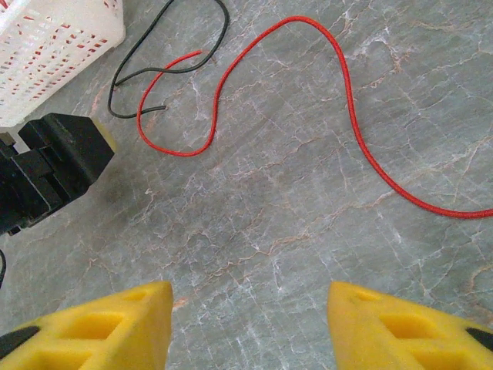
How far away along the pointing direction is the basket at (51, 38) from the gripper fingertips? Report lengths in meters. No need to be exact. The basket at (51, 38): 0.27 meters.
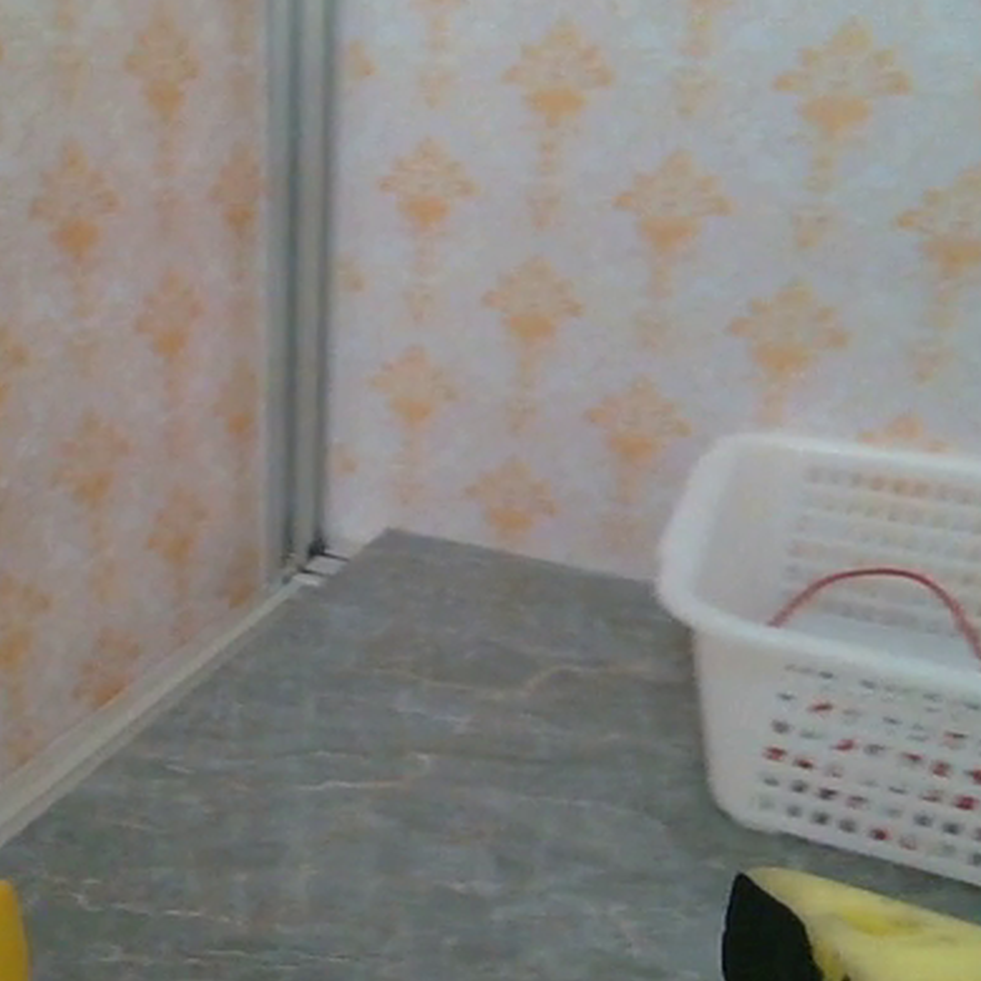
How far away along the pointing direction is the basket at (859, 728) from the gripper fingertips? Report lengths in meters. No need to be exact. The basket at (859, 728): 0.21 meters.
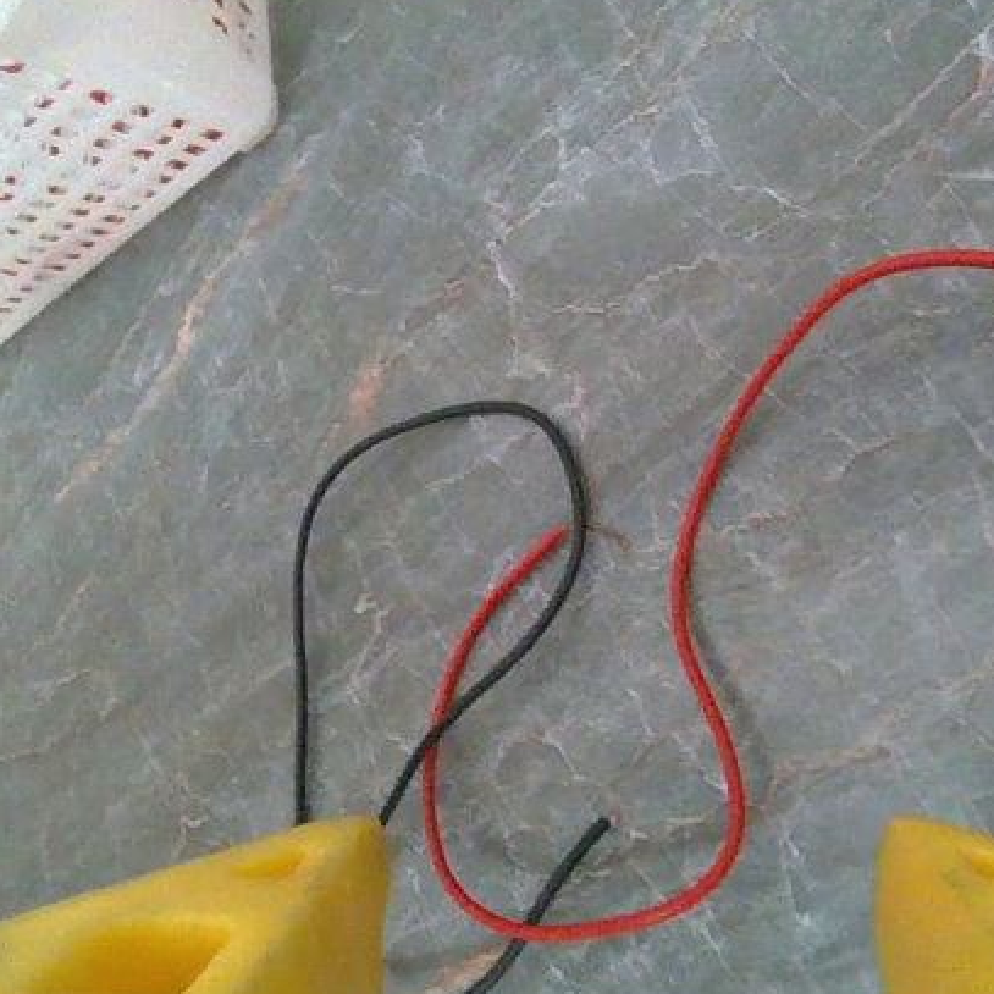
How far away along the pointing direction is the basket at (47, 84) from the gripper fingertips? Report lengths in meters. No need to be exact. The basket at (47, 84): 0.25 meters.
